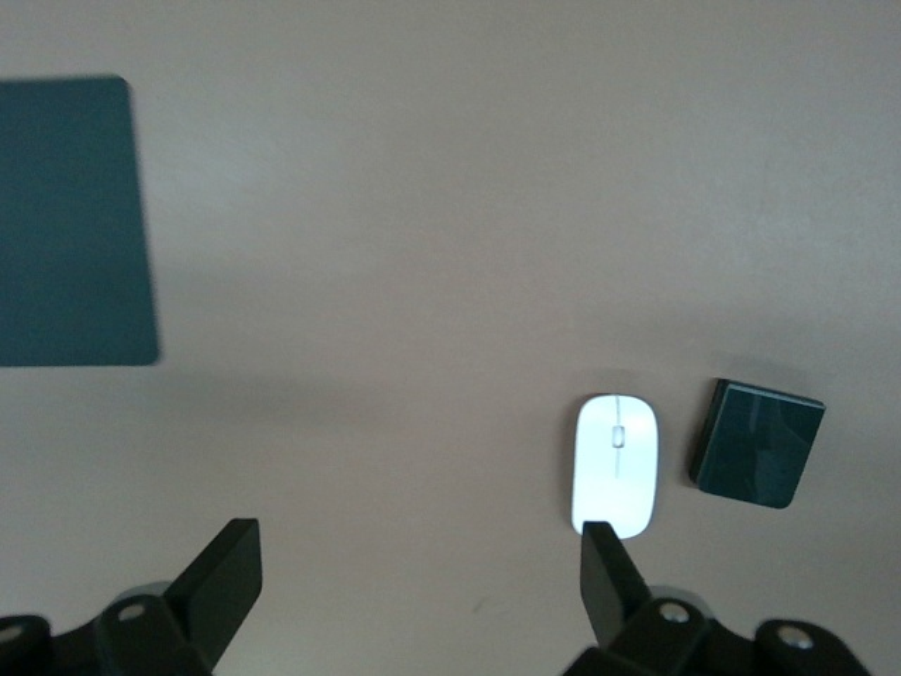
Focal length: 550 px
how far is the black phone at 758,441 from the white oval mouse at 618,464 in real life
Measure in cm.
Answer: 10.4 cm
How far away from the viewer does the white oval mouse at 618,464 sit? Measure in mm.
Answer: 381 mm
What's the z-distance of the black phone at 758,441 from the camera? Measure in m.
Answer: 0.389 m
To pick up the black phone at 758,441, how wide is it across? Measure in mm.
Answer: 78 mm
